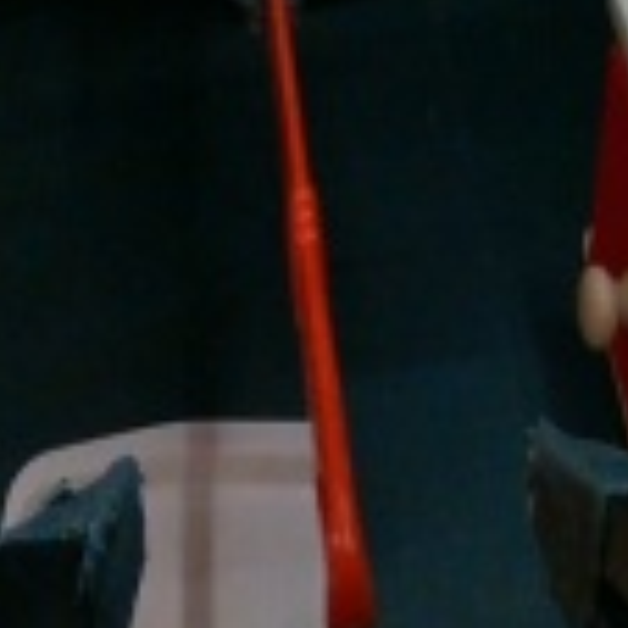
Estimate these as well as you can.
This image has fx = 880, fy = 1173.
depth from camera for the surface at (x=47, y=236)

19.1 in

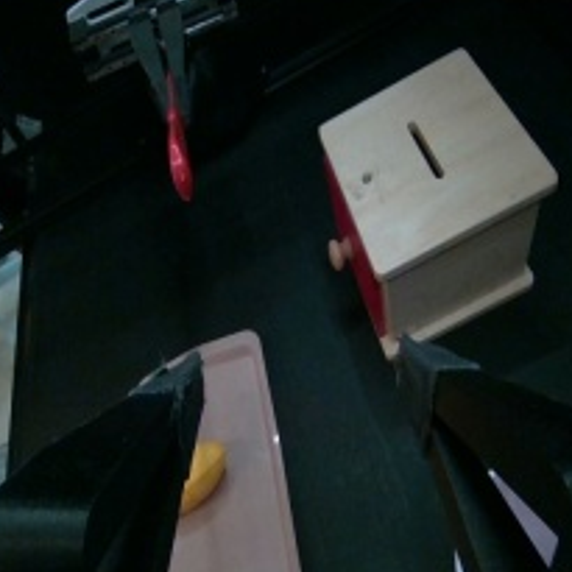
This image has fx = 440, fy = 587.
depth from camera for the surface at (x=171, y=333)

20.5 in

